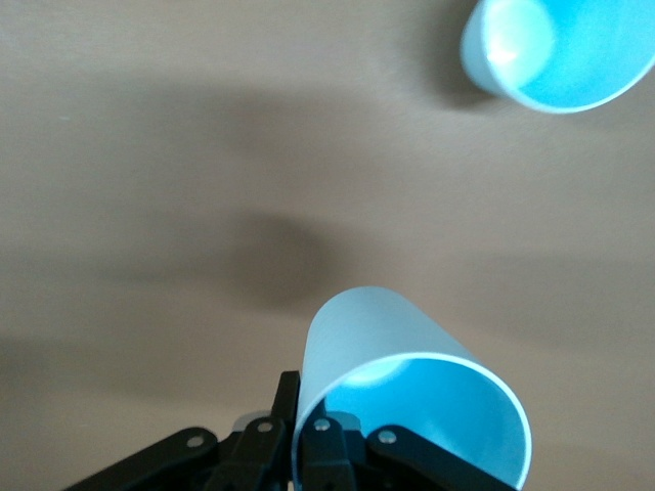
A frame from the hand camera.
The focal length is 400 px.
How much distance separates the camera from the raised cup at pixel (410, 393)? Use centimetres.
19 centimetres
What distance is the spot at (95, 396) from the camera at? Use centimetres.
35 centimetres
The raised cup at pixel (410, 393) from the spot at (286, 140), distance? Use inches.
7 inches
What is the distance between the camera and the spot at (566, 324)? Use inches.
12 inches
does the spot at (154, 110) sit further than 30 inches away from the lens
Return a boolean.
False
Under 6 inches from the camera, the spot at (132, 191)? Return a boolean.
False
